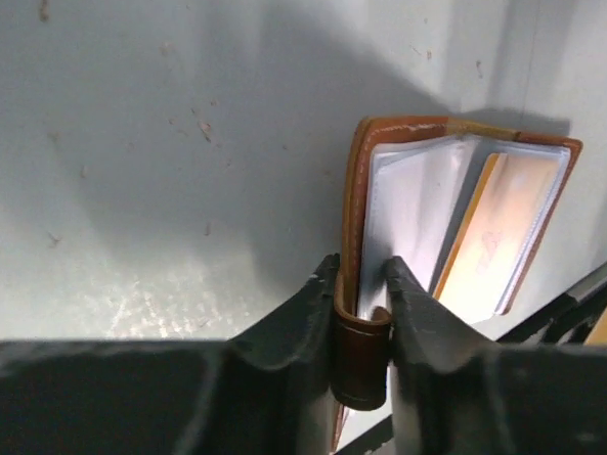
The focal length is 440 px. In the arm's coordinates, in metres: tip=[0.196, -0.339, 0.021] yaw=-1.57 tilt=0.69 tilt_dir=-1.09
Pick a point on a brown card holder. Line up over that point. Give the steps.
Brown card holder: pixel (361, 347)
Going straight down, the gripper lands at: (341, 245)
Error right in the image ≈ -0.026 m (measured in the arm's xy plane; from this camera angle, the point appears right of the landing spot)
Error up in the image ≈ 0.012 m (measured in the arm's xy plane; from this camera angle, the point appears below the landing spot)
Image right, in the arm's axes = (cos(yaw), sin(yaw)) = (cos(-1.57), sin(-1.57)) = (0.001, -1.000)
Image up, in the arm's axes = (-sin(yaw), cos(yaw)) = (1.000, 0.001)
Move = error right × image right + error up × image up = -0.026 × (0.001, -1.000) + 0.012 × (1.000, 0.001) = (0.012, 0.026) m
Goal = tip + move = (0.196, -0.339) + (0.012, 0.026) = (0.208, -0.313) m
Length of the move = √(0.012² + 0.026²) = 0.029 m
Lined up before moving (within 0.02 m)? 0.029 ≥ 0.02, so no
